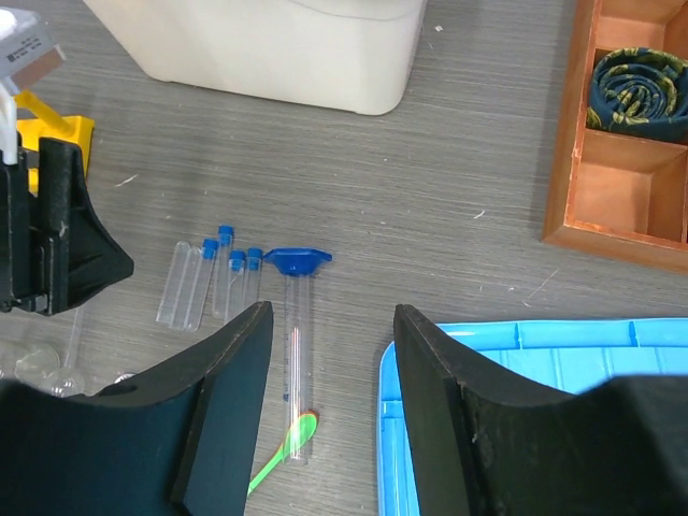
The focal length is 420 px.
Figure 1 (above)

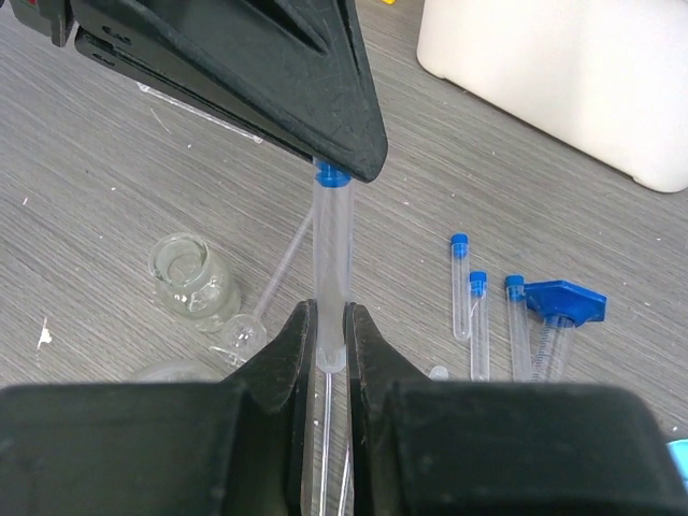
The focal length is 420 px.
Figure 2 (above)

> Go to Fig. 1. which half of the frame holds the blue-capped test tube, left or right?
left
